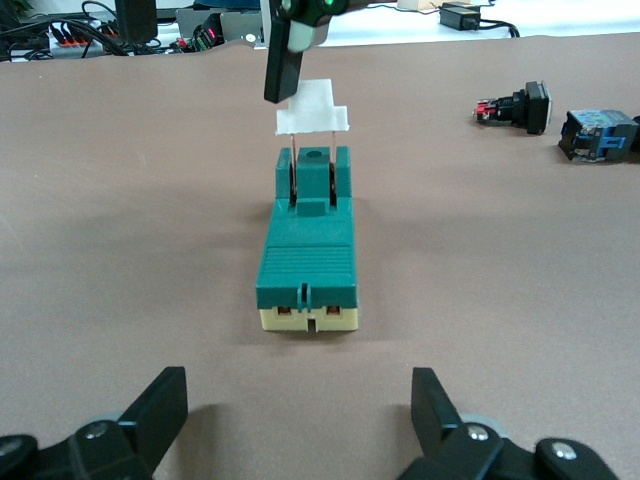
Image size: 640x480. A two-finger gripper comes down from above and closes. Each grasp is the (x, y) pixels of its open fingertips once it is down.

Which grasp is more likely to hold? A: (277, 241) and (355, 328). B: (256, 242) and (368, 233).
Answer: B

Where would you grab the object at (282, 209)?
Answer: [[252, 240], [373, 238]]

